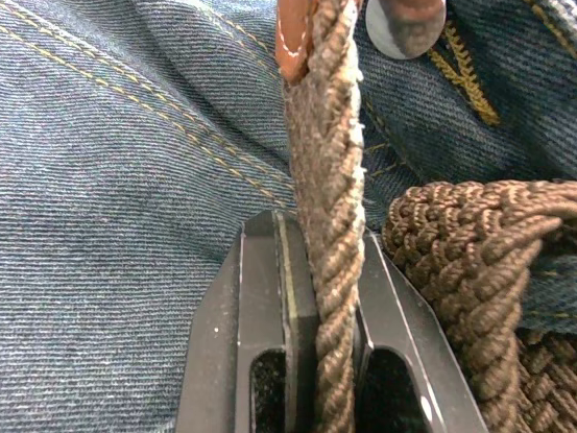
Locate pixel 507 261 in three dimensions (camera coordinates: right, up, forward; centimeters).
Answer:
(3.2, -0.7, 6.1)

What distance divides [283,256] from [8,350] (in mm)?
55

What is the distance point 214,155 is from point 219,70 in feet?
0.07

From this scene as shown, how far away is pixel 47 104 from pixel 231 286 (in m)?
0.07

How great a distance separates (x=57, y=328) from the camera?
0.256 feet

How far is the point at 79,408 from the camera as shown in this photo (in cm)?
7.3

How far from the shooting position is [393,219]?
0.08 meters

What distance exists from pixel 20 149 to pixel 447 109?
9.3cm

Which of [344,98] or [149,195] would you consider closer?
[344,98]

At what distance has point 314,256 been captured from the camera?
0.06 metres

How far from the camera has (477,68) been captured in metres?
0.08

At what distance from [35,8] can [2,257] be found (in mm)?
64

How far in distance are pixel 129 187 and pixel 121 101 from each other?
0.02m

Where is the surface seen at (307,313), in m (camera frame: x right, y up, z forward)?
(0.003, -0.014, 0.059)

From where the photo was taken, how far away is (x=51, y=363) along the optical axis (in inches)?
2.97

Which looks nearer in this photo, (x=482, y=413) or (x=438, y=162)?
(x=482, y=413)

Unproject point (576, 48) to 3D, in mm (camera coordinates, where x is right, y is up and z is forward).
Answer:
(48, 28, 68)

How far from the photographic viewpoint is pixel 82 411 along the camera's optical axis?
7.3 centimetres

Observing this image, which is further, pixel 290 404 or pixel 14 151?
pixel 14 151

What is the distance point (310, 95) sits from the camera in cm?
6.3

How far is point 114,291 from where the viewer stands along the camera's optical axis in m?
0.08
